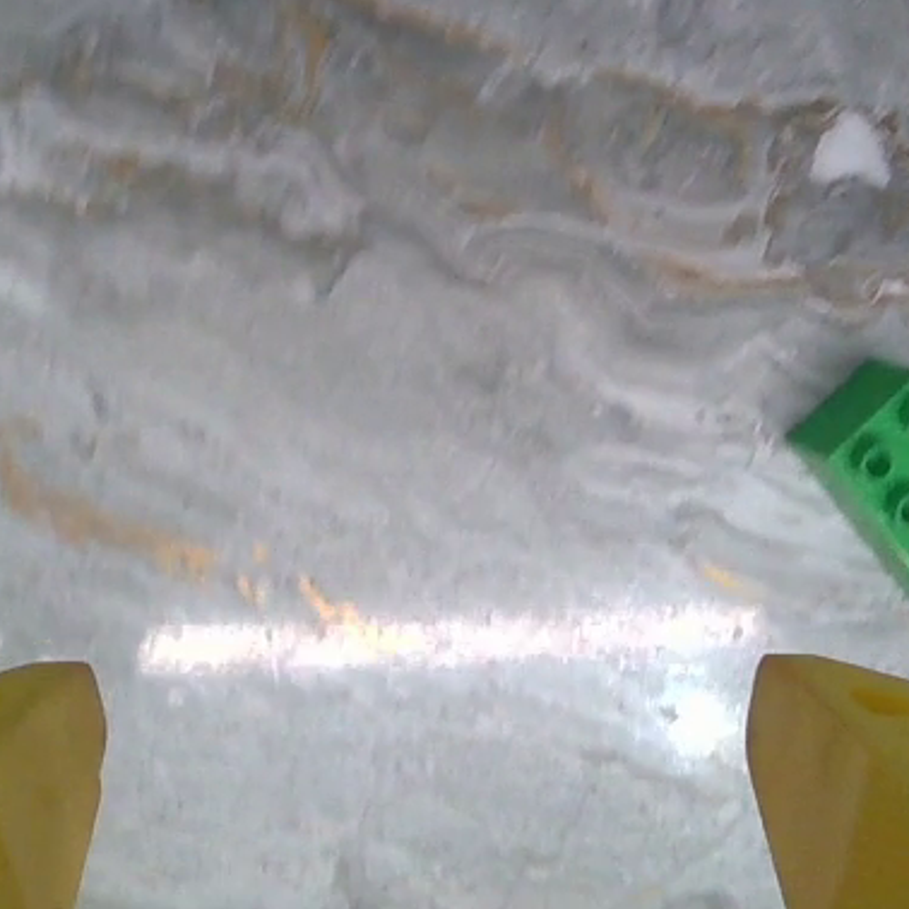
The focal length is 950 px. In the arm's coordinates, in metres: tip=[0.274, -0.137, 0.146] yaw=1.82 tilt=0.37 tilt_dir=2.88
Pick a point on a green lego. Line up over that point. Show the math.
Green lego: pixel (886, 446)
Spot straight below the gripper: (319, 437)
Offset right in the image: about 0.132 m
Offset up in the image: about -0.004 m
Image right, in the arm's axes = (cos(yaw), sin(yaw)) = (cos(1.82), sin(1.82)) = (-0.247, 0.969)
Image up, in the arm's axes = (-sin(yaw), cos(yaw)) = (-0.969, -0.247)
Move = offset right * image right + offset up * image up = 0.132 * (-0.247, 0.969) + (-0.004) * (-0.969, -0.247) = (-0.029, 0.129) m
Goal = tip + move = (0.274, -0.137) + (-0.029, 0.129) = (0.245, -0.008) m
Length of the move = sqrt((-0.029)^2 + 0.129^2) = 0.132 m
Lined up before the move (within 0.02 m)? 0.132 >= 0.02, so no
